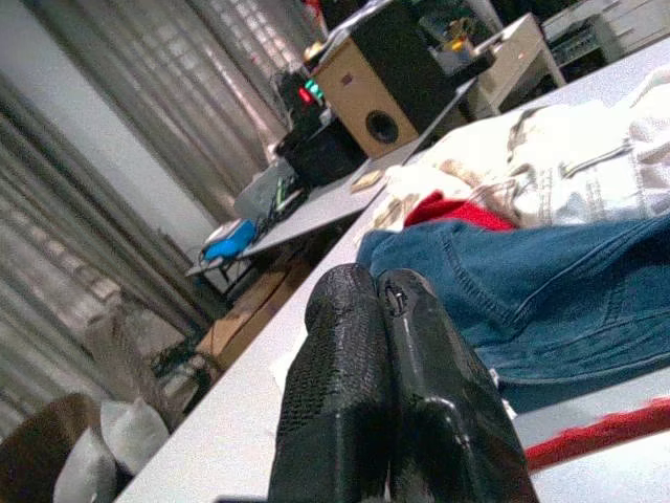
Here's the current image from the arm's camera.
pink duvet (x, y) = not in frame
the point at 653,283 observed depth = 26 centimeters
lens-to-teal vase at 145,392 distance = no teal vase in this image
the point at 560,339 compared to the point at 497,105, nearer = the point at 560,339
